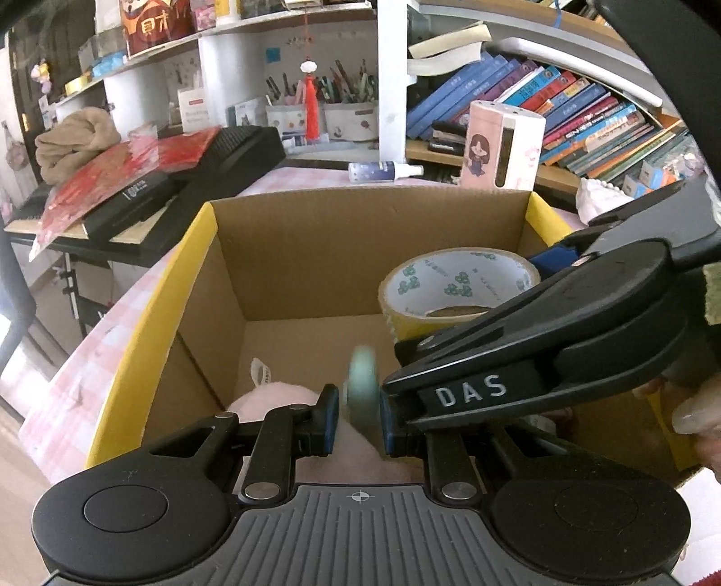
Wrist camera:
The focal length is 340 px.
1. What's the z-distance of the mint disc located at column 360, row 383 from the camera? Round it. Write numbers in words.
Five inches
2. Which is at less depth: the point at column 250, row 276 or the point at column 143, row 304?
The point at column 250, row 276
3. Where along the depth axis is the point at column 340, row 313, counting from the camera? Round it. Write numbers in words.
Eleven inches
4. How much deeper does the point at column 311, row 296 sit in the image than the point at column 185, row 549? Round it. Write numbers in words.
Nine inches
